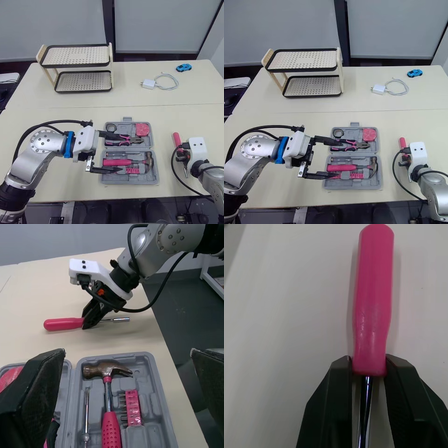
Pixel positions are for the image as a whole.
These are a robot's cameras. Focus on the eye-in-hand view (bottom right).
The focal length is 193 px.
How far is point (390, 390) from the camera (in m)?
0.079
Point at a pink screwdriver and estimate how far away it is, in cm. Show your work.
Location: (373, 298)
Edge pixels: (354, 341), (385, 342)
Apparent span = √((385 - 354)² + (342 - 341)²) = 31 px
Real span ≈ 1.5 cm
Distance = focal length · real span / apparent span = 193 · 1.5 / 31 = 9.3 cm
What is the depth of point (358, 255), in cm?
10.4
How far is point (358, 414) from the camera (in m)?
0.093
